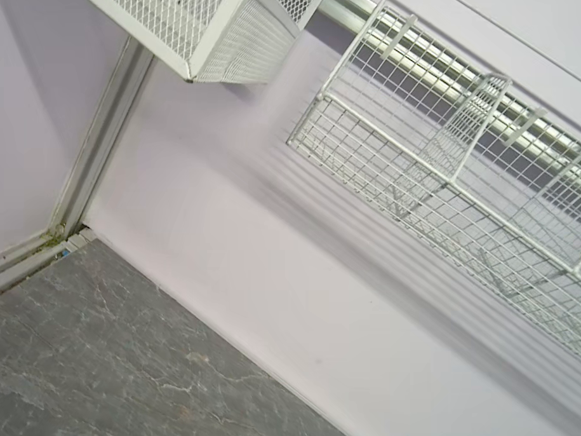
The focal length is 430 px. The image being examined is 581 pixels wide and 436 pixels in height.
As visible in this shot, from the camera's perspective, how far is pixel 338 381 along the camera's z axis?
607 millimetres

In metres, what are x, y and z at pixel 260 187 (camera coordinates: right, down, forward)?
(-0.044, -0.035, 0.560)

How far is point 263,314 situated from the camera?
0.595 m

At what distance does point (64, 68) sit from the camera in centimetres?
39.4

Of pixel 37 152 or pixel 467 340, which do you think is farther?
pixel 467 340

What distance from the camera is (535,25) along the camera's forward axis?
18.93 inches

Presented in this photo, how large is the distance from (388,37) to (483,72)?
9.3 centimetres

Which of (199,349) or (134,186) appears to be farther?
(134,186)

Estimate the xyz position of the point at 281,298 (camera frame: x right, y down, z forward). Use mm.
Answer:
(-17, 102, 589)

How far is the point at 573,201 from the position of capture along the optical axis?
1.686 ft

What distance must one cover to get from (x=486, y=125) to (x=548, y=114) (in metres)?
0.053

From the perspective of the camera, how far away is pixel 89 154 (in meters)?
0.534

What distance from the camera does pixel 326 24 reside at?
0.498 m

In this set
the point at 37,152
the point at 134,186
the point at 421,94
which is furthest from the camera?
the point at 134,186

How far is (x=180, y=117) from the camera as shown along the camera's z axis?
54.7 cm

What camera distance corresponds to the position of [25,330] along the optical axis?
0.361m

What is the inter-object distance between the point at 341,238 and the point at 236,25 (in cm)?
35.0

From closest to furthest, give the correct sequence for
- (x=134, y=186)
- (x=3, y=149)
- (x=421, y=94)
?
(x=3, y=149) → (x=421, y=94) → (x=134, y=186)

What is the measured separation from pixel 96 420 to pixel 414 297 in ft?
1.311

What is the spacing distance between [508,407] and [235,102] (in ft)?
1.589

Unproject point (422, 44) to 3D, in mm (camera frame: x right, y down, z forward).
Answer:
(117, -155, 484)

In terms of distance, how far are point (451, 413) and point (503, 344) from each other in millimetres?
104

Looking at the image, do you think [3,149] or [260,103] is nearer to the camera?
[3,149]
